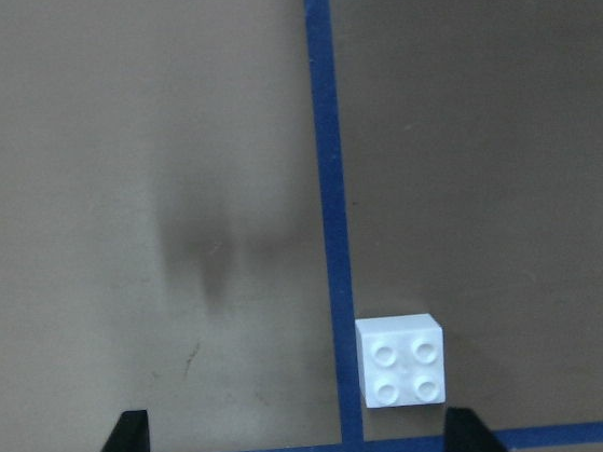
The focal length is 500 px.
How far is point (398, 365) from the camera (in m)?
0.202
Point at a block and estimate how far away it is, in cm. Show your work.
Location: (400, 347)
Endpoints: (398, 317), (404, 405)
Size in the image = √((404 - 398)² + (405 - 317)²) = 88 px
Actual size ≈ 3.6 cm
Distance from the camera = focal length × actual size / size in the image = 500 × 3.6 / 88 = 20.5 cm
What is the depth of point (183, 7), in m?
0.202
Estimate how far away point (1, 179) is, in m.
0.218
